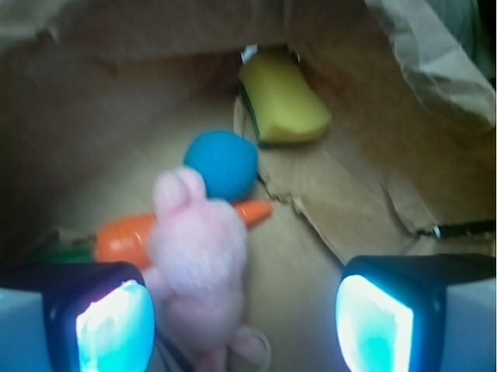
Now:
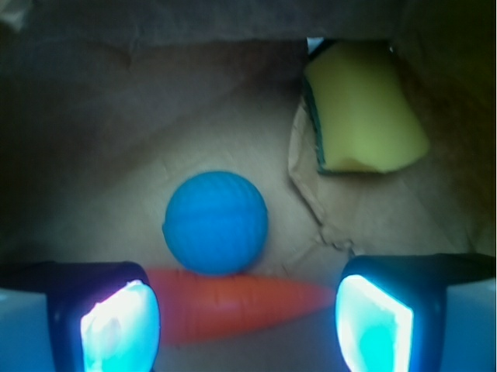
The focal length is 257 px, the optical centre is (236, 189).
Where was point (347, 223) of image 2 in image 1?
[287, 183]
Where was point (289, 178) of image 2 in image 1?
hidden
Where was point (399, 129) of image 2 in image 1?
[307, 106]
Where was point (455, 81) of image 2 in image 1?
[338, 68]
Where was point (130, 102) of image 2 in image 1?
[116, 105]
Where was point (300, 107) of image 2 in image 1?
[237, 100]
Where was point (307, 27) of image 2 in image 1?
[232, 41]
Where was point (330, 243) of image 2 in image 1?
[274, 196]
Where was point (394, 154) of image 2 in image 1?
[306, 123]
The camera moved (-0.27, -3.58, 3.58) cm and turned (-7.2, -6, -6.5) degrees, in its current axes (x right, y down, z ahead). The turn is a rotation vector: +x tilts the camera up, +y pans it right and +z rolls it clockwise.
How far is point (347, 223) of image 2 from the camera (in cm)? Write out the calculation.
Same point in image 1: (287, 183)
Lens distortion: small
Corrected for the turn = (287, 183) rotated by (7.2, 6, 6.5) degrees = (319, 157)
Shift in y = 157 - 223 = -66 px
Pixels from centre = 157 - 189 = -32 px
Depth = (focal length * move down - pixels from centre * move ahead) / shift = (257 * (-3.58) - (-32) * 3.58) / (-66) = (-920.06 - (-114.56)) / (-66) = -805.5 / (-66) = 12.2 cm
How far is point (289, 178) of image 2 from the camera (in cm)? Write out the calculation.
Same point in image 1: hidden, so can't triangulate
Depth: about 12.5 cm
